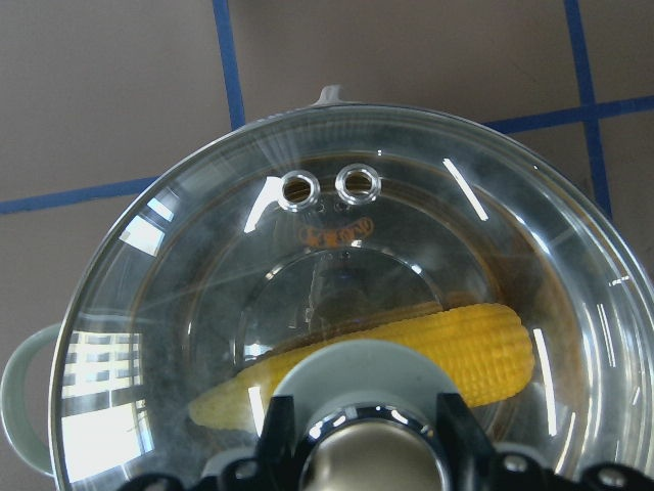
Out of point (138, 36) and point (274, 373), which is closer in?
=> point (274, 373)
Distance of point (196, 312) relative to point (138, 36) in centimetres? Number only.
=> 21.3
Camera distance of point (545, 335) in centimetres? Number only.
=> 22.6
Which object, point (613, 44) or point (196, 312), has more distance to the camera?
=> point (613, 44)
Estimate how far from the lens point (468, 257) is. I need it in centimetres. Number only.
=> 25.9
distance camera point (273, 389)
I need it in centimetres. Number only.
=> 23.8
